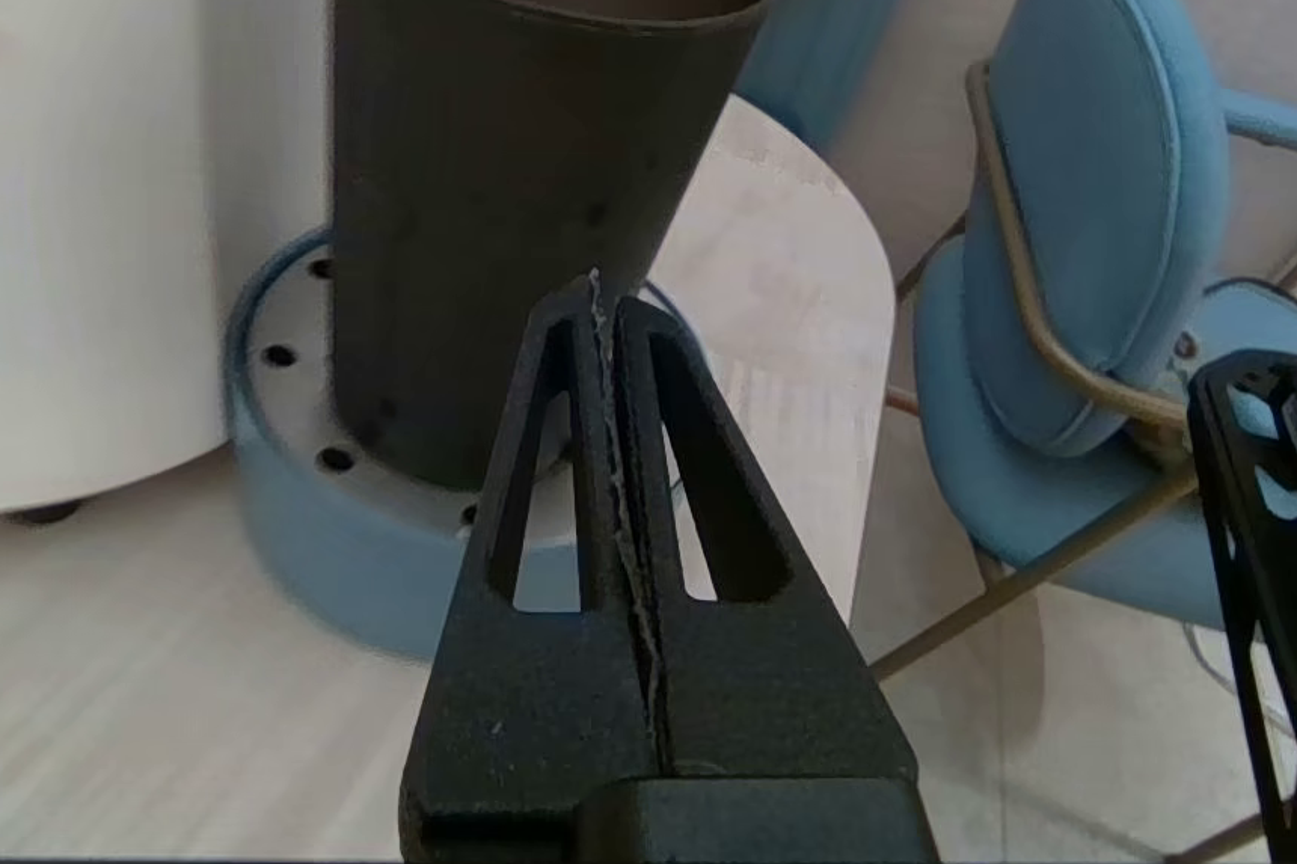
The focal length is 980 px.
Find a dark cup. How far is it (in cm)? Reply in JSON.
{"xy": [597, 61], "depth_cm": 14.0}
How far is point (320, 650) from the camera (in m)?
0.243
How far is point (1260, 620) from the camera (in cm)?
36.9
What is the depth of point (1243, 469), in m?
0.416
